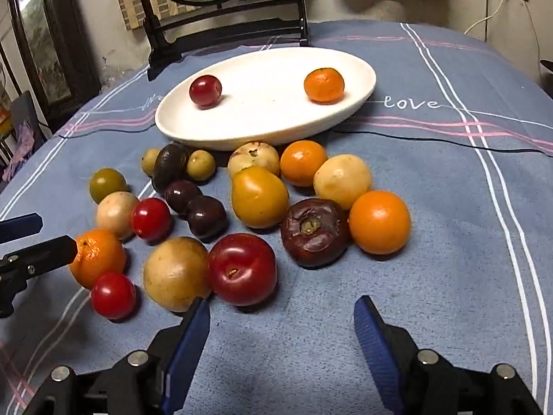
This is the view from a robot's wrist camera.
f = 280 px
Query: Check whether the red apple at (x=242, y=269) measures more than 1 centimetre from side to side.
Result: yes
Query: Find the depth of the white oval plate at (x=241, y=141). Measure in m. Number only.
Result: 0.218
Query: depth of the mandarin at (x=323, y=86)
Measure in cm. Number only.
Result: 26.8
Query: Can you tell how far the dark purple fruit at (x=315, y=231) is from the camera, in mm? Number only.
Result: 165
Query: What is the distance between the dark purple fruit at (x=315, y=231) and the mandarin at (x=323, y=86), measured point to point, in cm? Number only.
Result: 18.4
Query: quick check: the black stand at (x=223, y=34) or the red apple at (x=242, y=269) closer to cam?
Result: red apple
